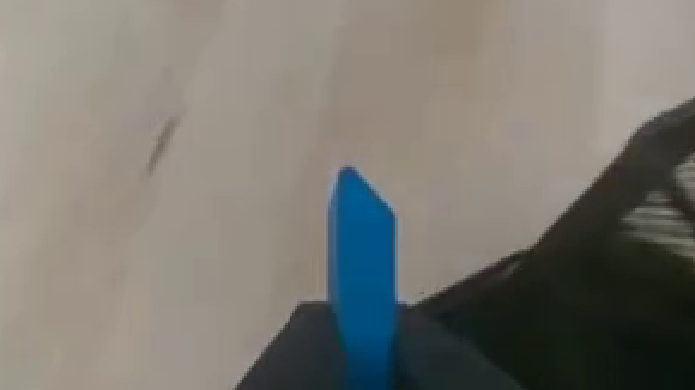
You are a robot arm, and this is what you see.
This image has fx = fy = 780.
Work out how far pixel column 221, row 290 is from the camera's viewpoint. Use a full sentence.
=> The estimated depth of pixel column 221, row 290 from the camera is 23.8 cm.
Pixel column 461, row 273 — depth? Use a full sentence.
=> Pixel column 461, row 273 is at a depth of 25.3 cm.
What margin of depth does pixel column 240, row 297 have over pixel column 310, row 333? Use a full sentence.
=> Seen from the camera, pixel column 240, row 297 lies further off than pixel column 310, row 333 by about 14.3 cm.
